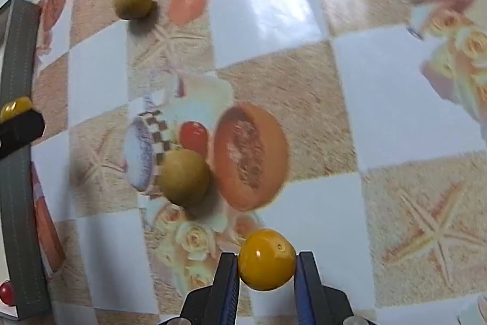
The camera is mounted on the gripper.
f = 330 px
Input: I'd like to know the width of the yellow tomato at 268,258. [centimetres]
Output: It measures about 2.1 centimetres.
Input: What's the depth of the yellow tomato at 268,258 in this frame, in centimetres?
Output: It's roughly 10.9 centimetres from the lens.
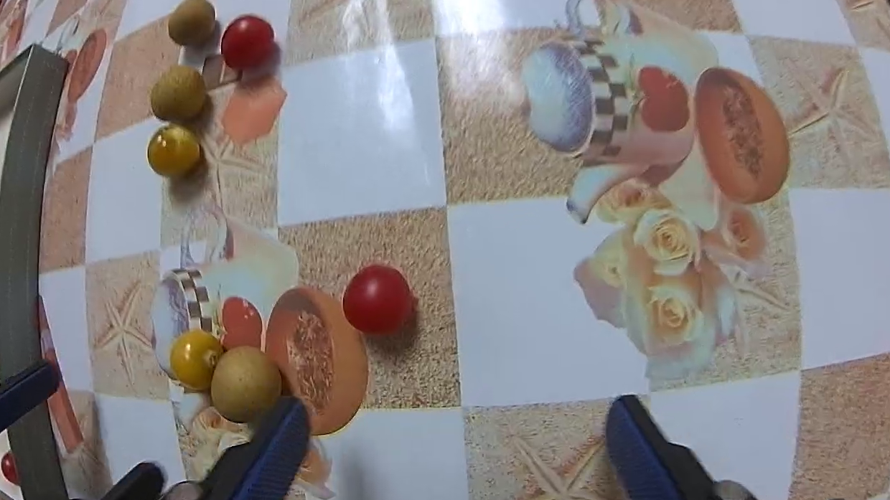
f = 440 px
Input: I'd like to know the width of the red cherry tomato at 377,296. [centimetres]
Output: It measures about 2.1 centimetres.
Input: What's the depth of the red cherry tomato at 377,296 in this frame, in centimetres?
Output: It's roughly 13.0 centimetres from the lens.
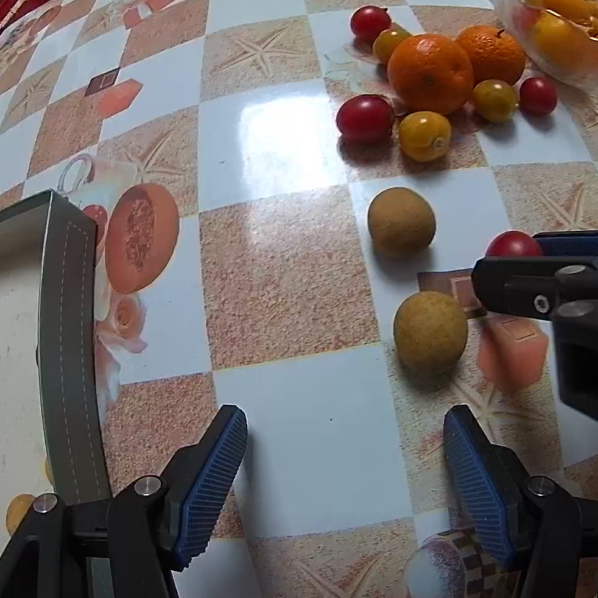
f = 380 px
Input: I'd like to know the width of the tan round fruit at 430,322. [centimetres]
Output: It measures about 2.4 centimetres.
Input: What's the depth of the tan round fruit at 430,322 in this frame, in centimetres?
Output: It's roughly 11.5 centimetres from the lens.
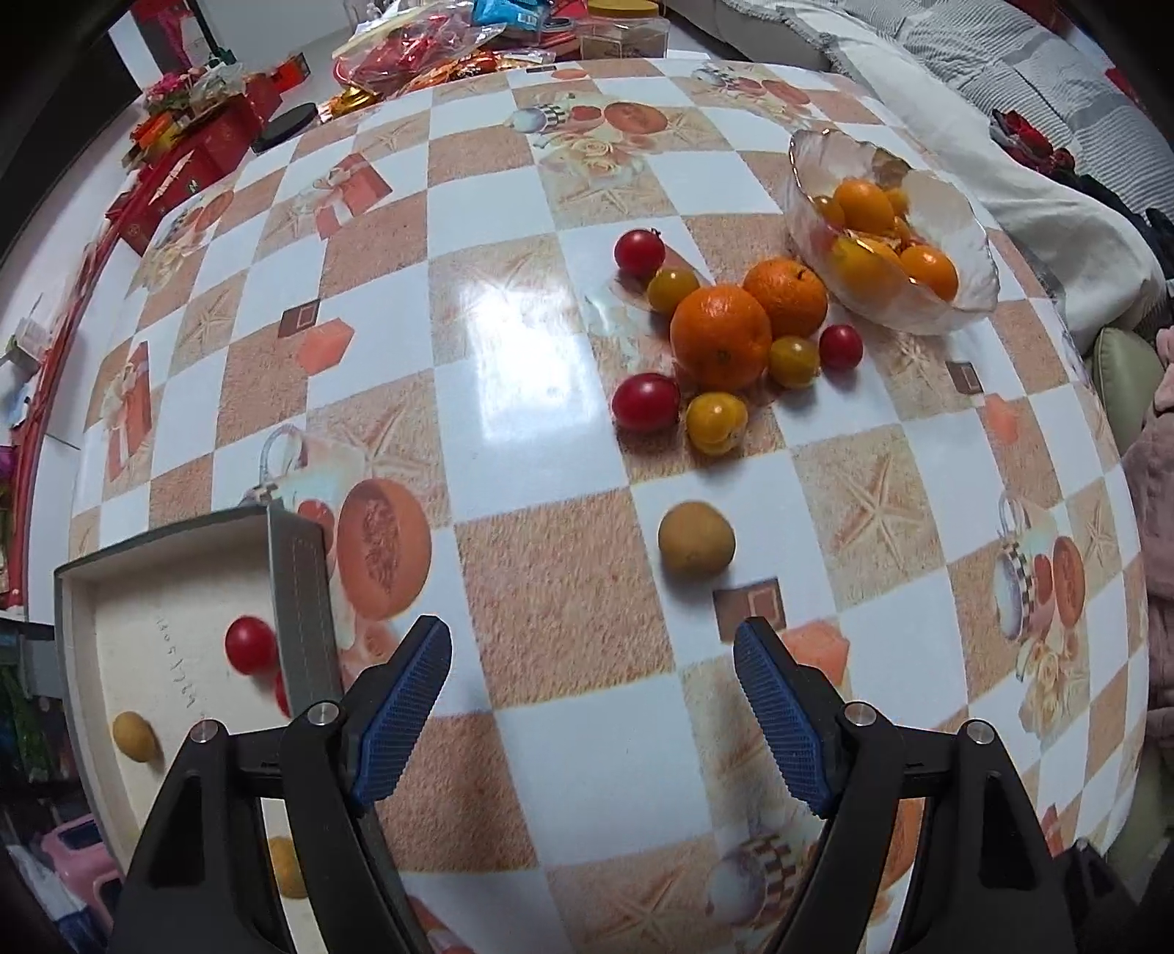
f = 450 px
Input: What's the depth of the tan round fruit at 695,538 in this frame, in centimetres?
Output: It's roughly 13.5 centimetres from the lens.
